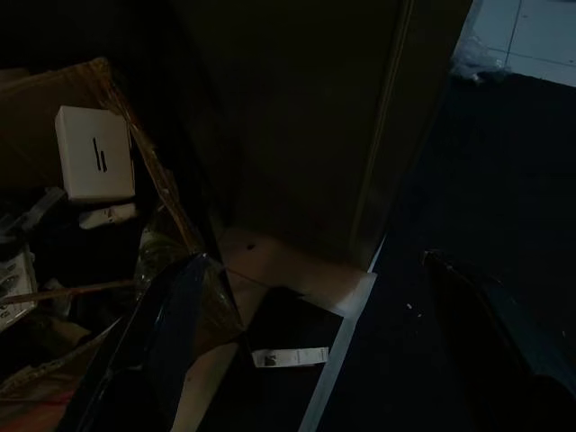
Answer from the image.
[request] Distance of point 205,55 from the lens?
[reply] 19.7 in
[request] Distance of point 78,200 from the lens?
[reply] 16.2 in
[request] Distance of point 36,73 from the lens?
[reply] 16.6 in
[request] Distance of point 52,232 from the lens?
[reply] 16.0 in
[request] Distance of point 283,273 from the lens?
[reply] 33.6 in
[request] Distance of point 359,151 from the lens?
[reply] 20.6 in
